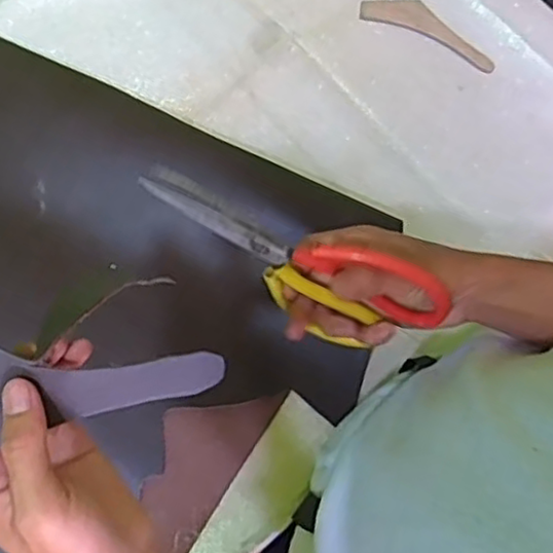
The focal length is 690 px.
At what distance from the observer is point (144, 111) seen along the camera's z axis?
63.9 cm

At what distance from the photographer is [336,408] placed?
0.62 meters

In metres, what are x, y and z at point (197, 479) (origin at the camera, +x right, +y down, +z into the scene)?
(-0.068, 0.168, 0.597)

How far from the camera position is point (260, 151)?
68.4 centimetres

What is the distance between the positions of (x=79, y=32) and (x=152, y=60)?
0.08 m

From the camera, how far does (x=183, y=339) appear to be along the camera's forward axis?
24.19 inches

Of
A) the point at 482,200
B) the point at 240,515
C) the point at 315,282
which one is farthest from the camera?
the point at 482,200

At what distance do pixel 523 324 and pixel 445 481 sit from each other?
6.23 inches

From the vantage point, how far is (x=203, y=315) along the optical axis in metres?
0.62

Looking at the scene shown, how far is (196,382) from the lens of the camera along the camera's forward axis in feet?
1.12

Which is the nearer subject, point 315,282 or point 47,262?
point 315,282

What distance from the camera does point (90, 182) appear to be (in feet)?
2.05

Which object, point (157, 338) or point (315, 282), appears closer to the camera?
point (315, 282)

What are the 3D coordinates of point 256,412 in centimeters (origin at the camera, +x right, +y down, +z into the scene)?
(-1.9, 11.6, 61.7)

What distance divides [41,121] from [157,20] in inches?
7.03

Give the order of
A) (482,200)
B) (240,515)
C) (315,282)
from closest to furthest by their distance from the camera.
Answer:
(315,282)
(240,515)
(482,200)

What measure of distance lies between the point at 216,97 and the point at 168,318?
236 mm

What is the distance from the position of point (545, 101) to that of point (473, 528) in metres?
0.53

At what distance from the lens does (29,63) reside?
25.50 inches

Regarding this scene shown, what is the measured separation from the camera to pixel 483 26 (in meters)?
0.73

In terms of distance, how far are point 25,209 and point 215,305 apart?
205mm

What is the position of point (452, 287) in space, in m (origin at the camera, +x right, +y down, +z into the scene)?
(0.113, 0.005, 0.461)

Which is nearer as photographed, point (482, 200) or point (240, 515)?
point (240, 515)
